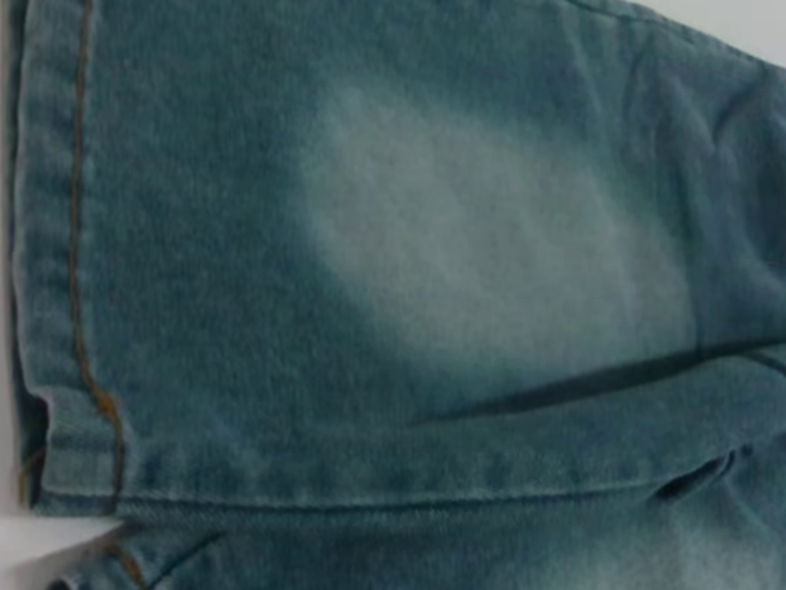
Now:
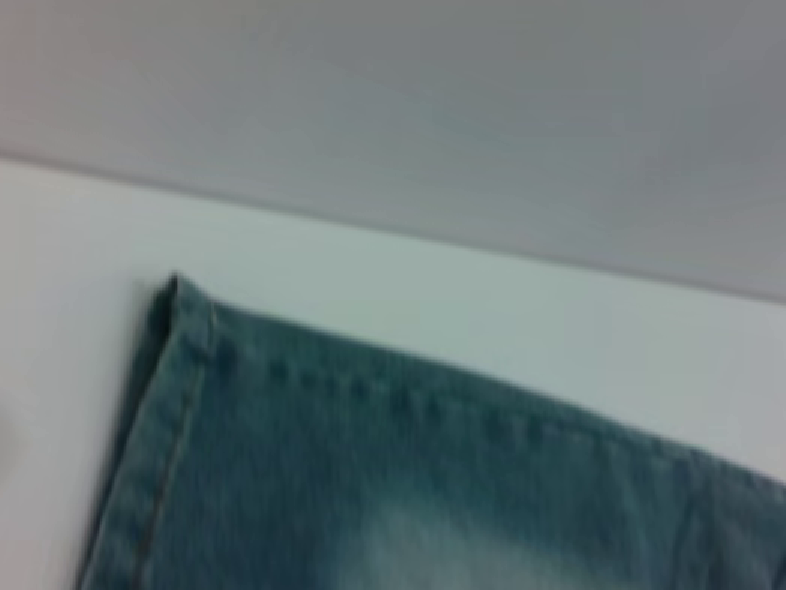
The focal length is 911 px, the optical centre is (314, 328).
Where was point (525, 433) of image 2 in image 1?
out of view
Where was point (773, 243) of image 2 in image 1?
out of view
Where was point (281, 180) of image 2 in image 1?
out of view
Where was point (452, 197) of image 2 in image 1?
out of view
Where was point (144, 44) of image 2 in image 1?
out of view
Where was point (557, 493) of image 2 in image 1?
[508, 54]
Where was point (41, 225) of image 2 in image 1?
out of view
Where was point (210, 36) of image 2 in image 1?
out of view
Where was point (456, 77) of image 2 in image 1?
out of view
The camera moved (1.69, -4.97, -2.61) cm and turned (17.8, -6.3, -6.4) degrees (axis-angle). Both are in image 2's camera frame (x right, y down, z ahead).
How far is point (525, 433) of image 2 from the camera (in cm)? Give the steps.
Match in image 1: out of view, so can't triangulate
Depth by eye ≈ 37.8 cm
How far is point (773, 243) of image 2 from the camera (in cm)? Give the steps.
Match in image 1: out of view, so can't triangulate
Depth by eye ≈ 48.6 cm
